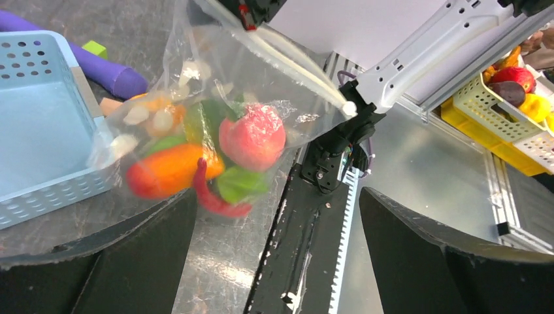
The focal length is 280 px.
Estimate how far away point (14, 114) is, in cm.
36.5
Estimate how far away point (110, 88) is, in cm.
40.9
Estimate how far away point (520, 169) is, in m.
0.79
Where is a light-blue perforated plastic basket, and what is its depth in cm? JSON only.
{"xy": [51, 114], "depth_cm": 38.3}
